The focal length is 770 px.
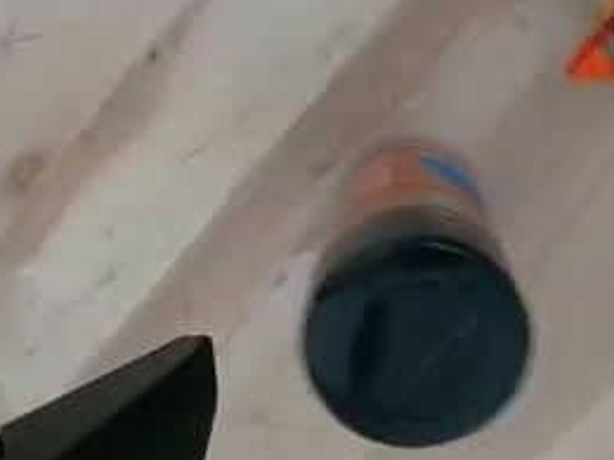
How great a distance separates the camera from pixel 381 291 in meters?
0.140

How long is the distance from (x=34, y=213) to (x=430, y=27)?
140 mm

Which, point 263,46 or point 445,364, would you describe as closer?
point 445,364

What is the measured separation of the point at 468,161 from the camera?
0.237m

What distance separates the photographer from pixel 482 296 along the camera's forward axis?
0.139 m

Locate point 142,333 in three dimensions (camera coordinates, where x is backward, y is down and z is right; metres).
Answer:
(-0.268, 0.035, -0.054)

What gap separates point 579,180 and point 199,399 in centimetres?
17.0

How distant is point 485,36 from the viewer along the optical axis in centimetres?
22.6

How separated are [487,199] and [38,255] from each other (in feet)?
0.484

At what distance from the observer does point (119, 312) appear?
10.50 inches

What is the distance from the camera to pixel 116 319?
0.268 m

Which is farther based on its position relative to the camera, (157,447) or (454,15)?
(454,15)

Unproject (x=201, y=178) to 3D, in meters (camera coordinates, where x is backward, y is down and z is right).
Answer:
(-0.249, -0.017, -0.032)

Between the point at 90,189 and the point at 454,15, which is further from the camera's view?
the point at 90,189

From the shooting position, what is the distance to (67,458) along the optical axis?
7.4cm

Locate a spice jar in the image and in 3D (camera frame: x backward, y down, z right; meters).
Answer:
[414, 293], at (-0.140, 0.012, 0.020)

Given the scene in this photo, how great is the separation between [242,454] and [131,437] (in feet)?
0.663

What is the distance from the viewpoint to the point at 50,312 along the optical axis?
270 millimetres
